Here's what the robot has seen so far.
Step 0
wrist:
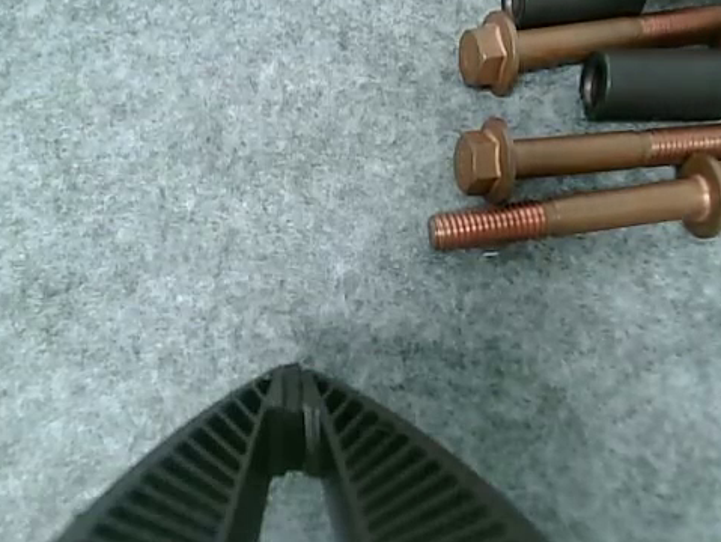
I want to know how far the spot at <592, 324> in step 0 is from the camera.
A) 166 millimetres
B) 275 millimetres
A

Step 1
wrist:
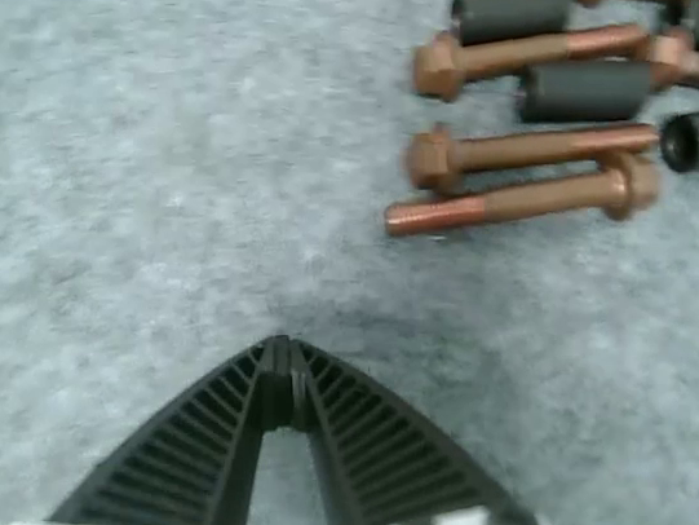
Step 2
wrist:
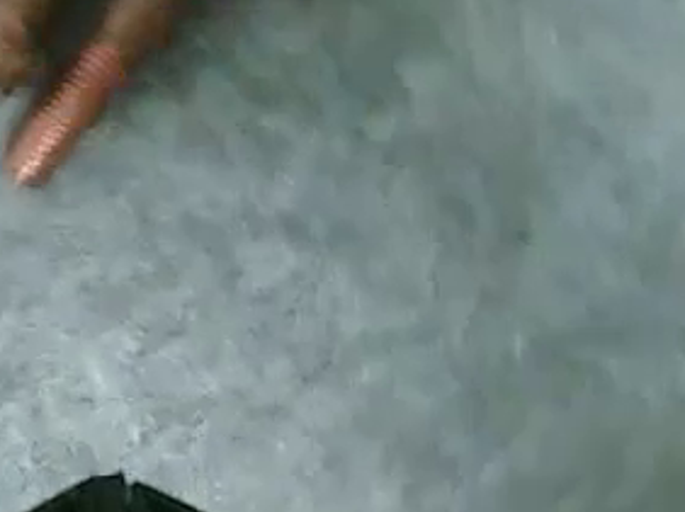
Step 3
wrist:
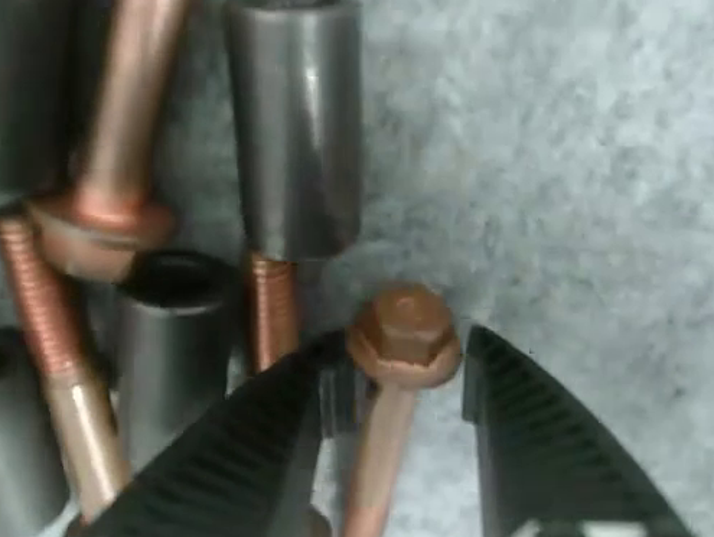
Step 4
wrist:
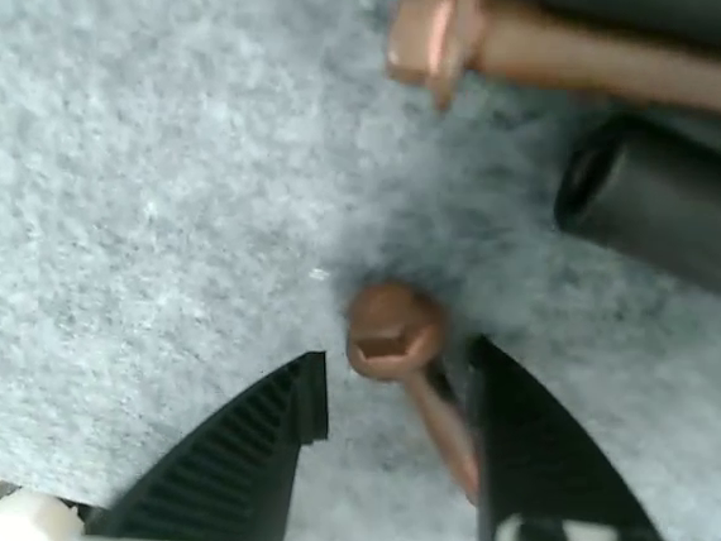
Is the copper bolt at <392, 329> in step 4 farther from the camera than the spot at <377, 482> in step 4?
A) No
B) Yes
A

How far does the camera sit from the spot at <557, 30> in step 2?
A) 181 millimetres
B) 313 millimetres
A

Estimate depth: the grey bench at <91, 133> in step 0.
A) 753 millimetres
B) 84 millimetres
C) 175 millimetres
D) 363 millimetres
C

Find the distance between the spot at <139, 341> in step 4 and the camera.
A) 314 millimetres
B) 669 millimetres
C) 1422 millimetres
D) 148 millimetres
D

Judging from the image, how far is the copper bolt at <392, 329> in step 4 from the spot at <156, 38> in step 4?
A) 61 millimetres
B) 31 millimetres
A

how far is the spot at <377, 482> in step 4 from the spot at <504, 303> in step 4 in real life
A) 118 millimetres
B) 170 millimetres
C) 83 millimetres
C

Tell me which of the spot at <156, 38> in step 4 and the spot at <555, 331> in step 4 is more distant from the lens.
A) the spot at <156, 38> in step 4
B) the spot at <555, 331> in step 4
B

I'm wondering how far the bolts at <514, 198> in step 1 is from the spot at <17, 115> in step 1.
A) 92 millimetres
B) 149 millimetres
B

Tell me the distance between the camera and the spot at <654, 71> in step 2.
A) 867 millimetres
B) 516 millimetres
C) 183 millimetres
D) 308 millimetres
C

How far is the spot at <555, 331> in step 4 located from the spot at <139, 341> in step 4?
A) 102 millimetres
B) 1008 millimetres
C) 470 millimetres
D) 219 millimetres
A

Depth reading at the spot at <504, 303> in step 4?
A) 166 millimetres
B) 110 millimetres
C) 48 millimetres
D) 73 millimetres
B

